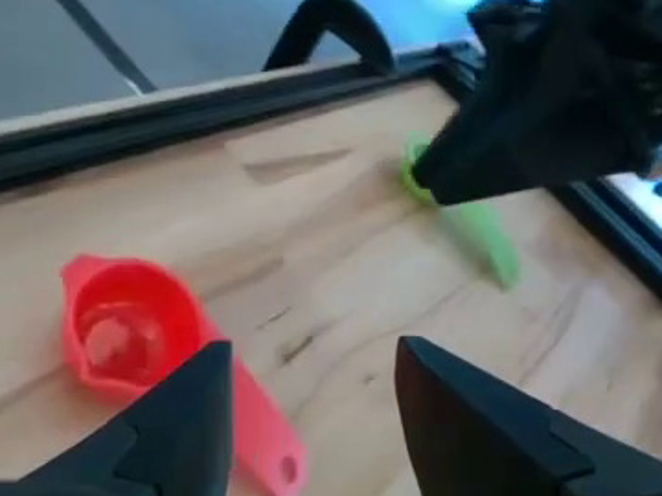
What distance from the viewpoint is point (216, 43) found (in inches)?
79.17

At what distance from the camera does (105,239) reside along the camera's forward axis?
317 mm

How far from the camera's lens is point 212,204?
1.240 feet

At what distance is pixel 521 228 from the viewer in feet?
1.826

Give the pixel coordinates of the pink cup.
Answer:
[127, 320]

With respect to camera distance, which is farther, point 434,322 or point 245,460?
point 434,322

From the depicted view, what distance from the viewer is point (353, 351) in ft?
1.162

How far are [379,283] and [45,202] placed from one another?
217 mm

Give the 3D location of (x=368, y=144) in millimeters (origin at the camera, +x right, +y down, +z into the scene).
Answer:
(31, -89, 522)

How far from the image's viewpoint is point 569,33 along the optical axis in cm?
22.4

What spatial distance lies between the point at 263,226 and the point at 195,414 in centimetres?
31.8

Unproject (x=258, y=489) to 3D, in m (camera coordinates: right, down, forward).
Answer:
(-0.034, 0.111, 0.268)

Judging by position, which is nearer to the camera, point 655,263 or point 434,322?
point 434,322

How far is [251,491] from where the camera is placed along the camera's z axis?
0.265 m

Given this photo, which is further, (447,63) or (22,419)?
(447,63)

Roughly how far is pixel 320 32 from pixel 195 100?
216mm

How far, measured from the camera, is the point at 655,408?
0.471 metres

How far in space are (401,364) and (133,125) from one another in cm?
31.7
